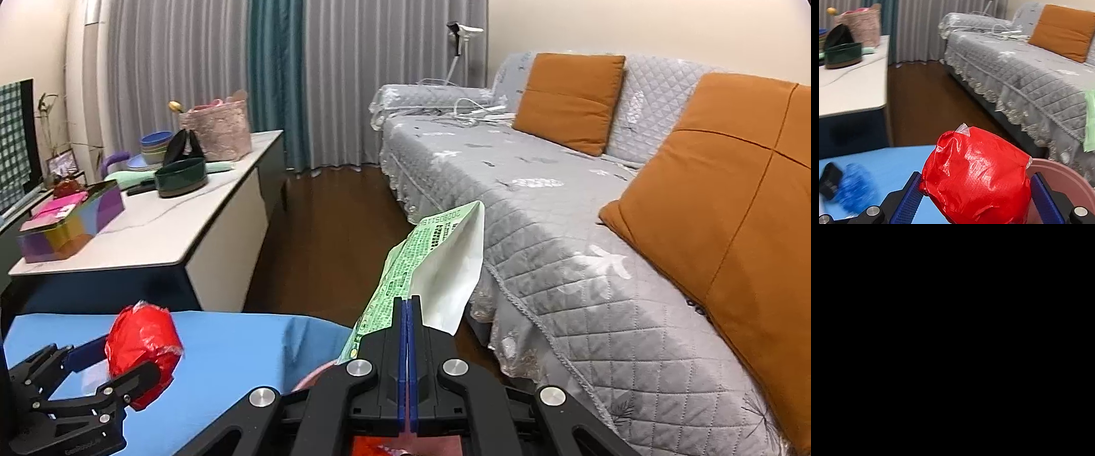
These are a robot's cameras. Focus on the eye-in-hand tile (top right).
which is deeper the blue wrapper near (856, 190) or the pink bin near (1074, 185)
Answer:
The pink bin
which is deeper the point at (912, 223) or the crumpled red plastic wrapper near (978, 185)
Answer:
The point at (912, 223)
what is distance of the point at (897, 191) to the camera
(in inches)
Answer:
3.5 in
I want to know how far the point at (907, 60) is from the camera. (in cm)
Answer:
205.6 cm
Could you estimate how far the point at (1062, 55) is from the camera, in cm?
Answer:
104.1 cm
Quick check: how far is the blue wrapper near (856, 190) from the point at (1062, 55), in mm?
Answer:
1270 mm
